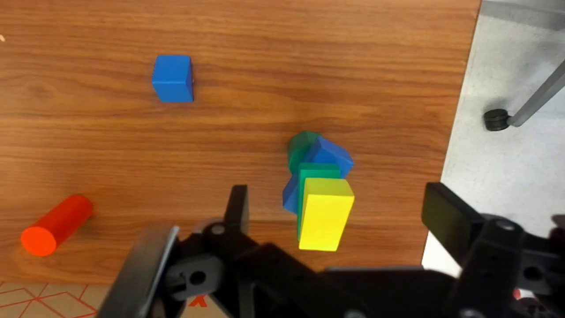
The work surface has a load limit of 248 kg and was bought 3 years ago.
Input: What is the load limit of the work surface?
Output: 248 kg
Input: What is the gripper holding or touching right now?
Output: The gripper doesn't appear to be holding anything.
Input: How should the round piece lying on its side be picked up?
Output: Grip across its curved sides so it doesn't roll
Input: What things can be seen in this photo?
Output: Red cylinder, blue, green and yellow blocks, wooden surface, black gripper, metal leg with a black foot
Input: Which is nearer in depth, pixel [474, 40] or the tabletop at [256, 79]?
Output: The tabletop at [256, 79]
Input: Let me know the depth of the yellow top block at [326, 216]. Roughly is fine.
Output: Approx. 0.23 m
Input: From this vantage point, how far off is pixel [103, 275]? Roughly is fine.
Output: Approx. 0.38 m
